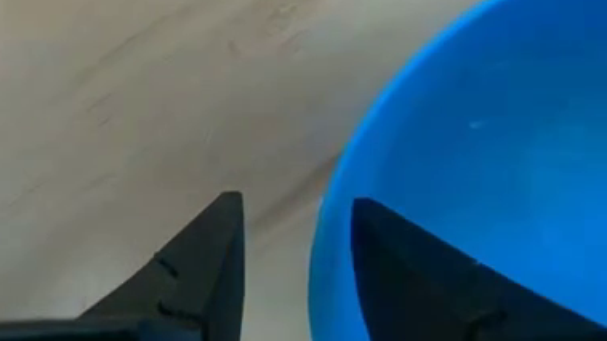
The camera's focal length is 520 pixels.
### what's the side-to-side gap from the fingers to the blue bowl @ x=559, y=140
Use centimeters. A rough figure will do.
Right: 7 cm

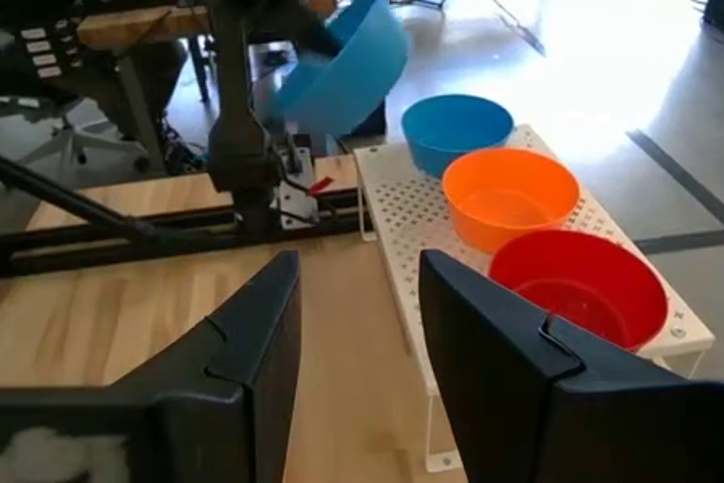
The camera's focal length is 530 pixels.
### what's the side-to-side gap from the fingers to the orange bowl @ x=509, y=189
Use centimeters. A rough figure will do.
Right: 17 cm

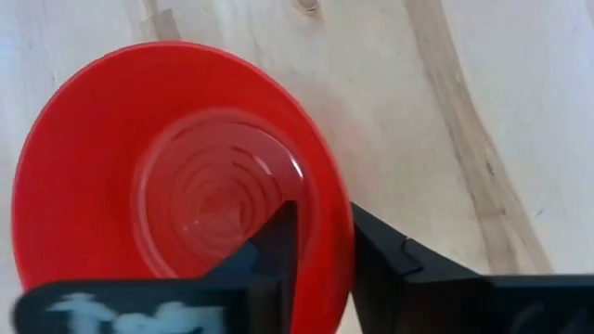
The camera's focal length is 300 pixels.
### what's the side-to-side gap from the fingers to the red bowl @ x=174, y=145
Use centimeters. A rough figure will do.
Left: 6 cm

